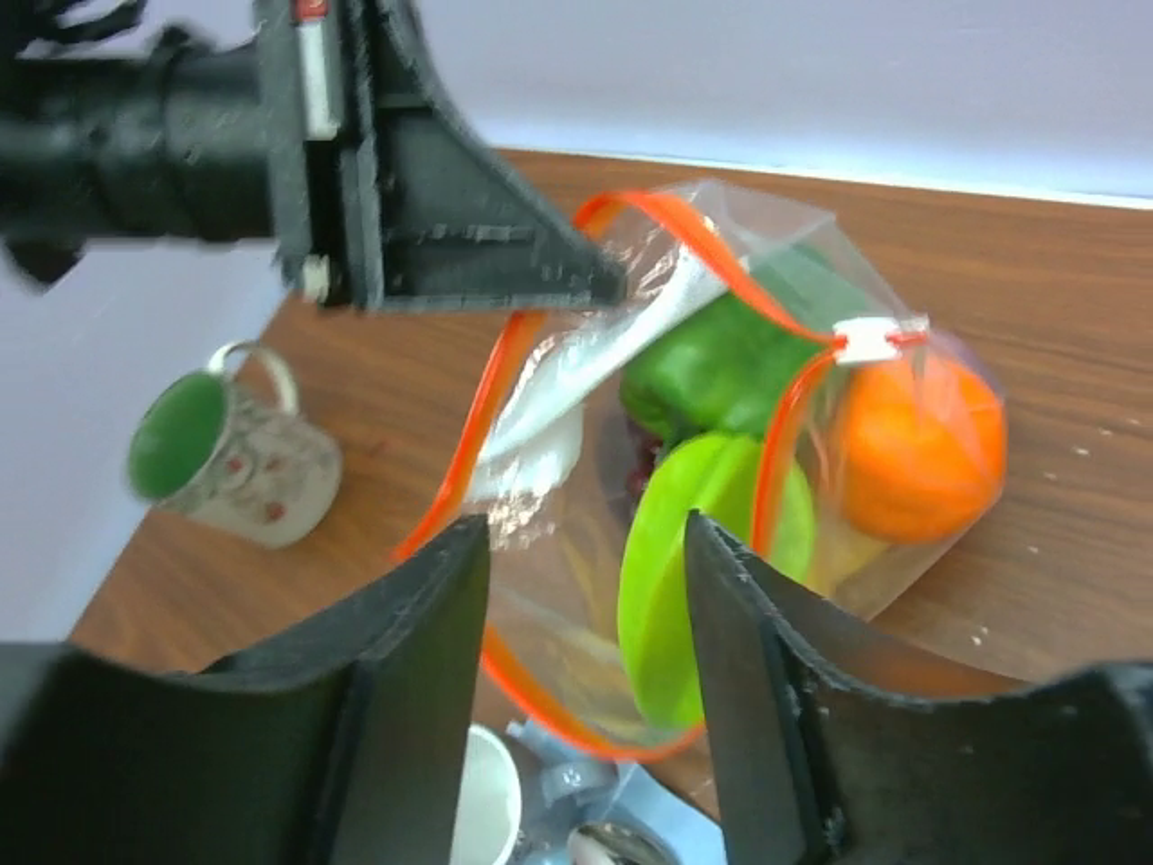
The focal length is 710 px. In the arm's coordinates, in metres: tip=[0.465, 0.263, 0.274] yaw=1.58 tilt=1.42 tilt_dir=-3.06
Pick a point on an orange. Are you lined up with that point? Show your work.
Orange: at (919, 453)
Where the gripper would land if lowered straight down: (812, 716)
Offset right in the picture ≈ 0.072 m
Offset up in the picture ≈ 0.063 m
Picture right, in the arm's axes = (cos(yaw), sin(yaw)) = (cos(1.58), sin(1.58)) = (-0.009, 1.000)
Picture up, in the arm's axes = (-sin(yaw), cos(yaw)) = (-1.000, -0.009)
Move = offset right × picture right + offset up × picture up = 0.072 × (-0.009, 1.000) + 0.063 × (-1.000, -0.009) = (-0.064, 0.071) m
New position = tip + move = (0.465, 0.263) + (-0.064, 0.071) = (0.401, 0.334) m
Length of the move = √((-0.064)² + 0.071²) = 0.096 m
Lined up (within 0.02 m)? 0.096 ≥ 0.02, so no
